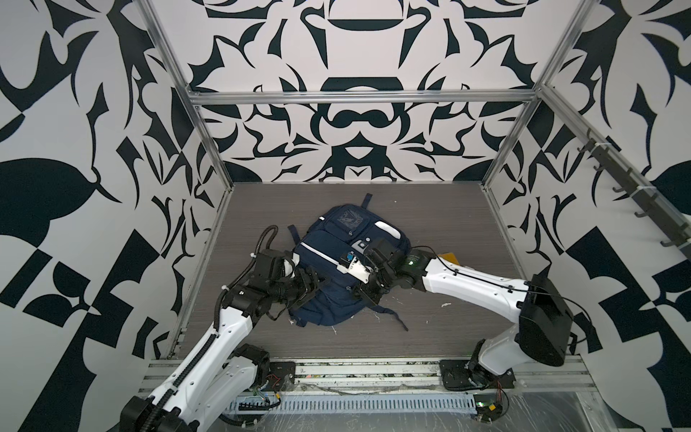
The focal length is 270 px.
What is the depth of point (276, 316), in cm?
65.6
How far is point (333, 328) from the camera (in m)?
0.84
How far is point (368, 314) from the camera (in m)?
0.87
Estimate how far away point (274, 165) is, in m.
1.21
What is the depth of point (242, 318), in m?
0.52
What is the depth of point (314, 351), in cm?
79.5
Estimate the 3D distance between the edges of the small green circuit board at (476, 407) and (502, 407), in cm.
6.6
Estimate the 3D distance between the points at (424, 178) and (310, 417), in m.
1.00
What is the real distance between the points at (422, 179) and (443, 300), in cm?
59.4
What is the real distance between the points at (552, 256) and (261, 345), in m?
0.96
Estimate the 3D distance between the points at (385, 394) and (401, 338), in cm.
15.5
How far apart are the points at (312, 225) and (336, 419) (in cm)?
60.0
